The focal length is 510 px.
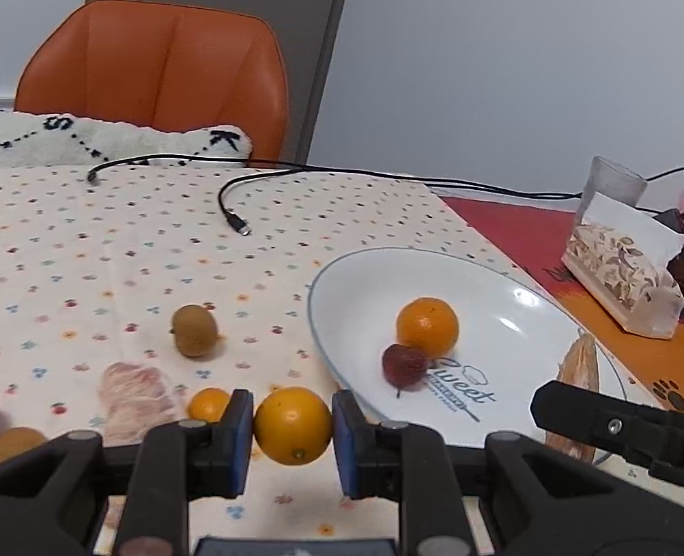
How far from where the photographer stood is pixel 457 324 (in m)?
0.305

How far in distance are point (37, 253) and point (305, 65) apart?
5.314ft

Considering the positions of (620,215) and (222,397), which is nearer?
(222,397)

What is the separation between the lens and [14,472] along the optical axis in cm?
7.4

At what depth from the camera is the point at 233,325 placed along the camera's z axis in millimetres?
303

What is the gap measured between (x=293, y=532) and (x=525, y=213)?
1.979 ft

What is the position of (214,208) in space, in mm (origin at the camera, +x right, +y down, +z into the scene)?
(-113, -62, 439)

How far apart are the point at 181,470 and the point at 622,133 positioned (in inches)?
39.62

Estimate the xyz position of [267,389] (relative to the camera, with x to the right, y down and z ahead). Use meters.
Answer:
(-0.039, 0.059, 0.262)

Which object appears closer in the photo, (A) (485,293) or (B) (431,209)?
(A) (485,293)

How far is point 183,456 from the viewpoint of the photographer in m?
0.087

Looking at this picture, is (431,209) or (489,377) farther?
(431,209)

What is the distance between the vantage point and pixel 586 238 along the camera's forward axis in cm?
52.5

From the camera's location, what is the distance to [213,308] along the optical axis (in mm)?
311

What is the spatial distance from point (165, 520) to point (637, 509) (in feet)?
0.236

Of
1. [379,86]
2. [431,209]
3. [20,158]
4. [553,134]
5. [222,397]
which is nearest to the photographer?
[222,397]

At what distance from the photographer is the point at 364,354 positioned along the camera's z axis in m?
0.298

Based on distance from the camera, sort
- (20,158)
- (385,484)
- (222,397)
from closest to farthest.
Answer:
(385,484)
(222,397)
(20,158)

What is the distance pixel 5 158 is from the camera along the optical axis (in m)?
0.629

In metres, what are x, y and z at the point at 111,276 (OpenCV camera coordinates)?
(-0.151, -0.001, 0.311)

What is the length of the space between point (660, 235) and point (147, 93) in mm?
808

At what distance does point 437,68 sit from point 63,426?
1.315 meters

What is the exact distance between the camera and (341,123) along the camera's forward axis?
67.27 inches
